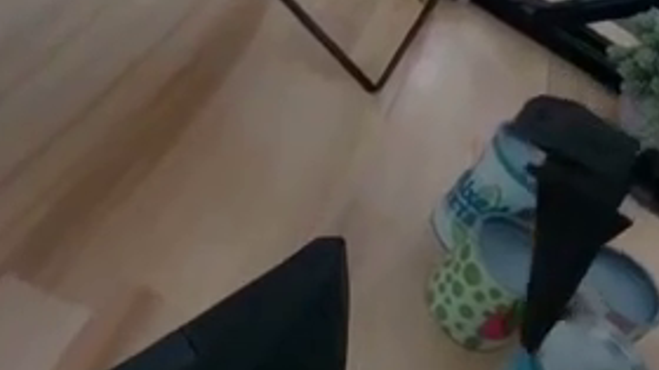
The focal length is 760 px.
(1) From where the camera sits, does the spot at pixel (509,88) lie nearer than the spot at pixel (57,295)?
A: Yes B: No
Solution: B
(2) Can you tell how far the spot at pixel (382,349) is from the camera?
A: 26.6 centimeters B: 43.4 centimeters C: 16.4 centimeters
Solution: B
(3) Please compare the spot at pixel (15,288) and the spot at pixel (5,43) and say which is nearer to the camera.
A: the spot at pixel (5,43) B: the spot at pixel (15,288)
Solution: B
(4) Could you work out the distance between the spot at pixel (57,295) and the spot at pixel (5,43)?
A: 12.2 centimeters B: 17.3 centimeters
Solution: B
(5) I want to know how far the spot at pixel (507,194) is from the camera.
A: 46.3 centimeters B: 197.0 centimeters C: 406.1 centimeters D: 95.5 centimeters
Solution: A
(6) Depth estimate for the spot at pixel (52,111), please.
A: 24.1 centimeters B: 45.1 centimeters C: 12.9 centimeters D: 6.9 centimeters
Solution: B
